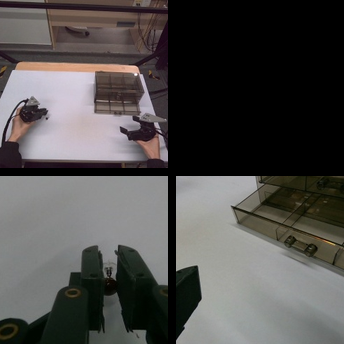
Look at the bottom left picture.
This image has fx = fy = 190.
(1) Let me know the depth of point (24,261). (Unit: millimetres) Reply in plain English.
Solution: The depth is 127mm.
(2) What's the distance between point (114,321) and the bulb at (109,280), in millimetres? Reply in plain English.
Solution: Roughly 32mm.
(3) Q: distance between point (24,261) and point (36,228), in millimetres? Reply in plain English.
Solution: Approximately 26mm.
